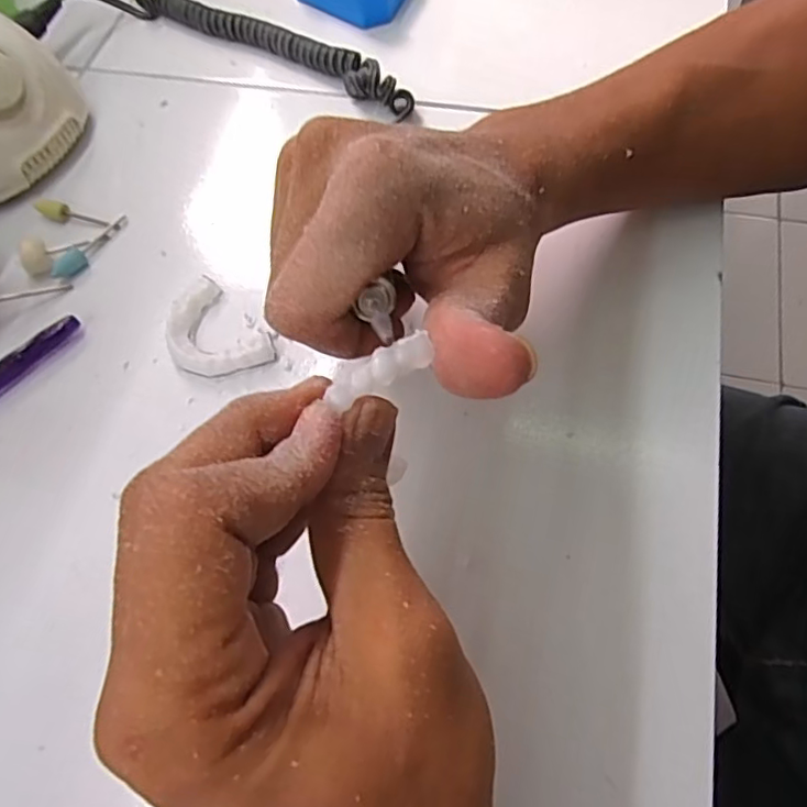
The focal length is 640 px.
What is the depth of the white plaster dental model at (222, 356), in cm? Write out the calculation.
Endpoints: (165, 334), (273, 334)
Actual size ≈ 5.2 cm
Size in pixels = 273 - 165 = 108 px
Distance = focal length × actual size / size in pixels = 640 × 5.2 / 108 = 30.8 cm
